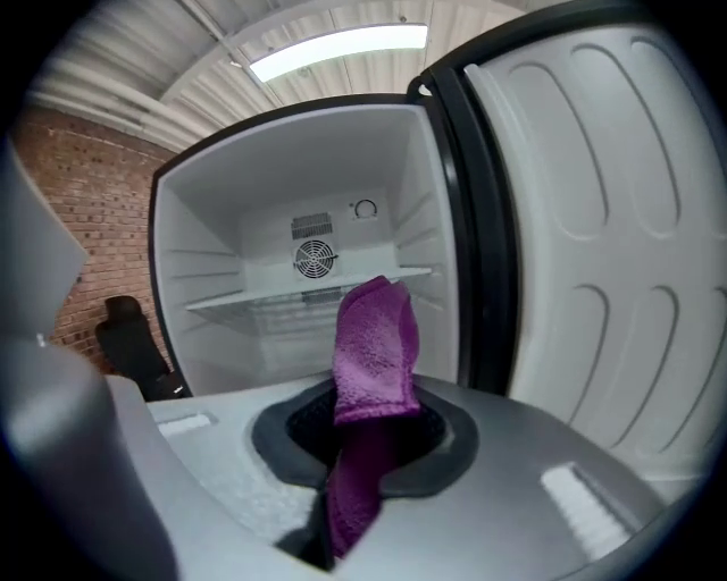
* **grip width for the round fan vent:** 79 mm
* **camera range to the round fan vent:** 336 mm
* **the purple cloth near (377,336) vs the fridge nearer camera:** The purple cloth
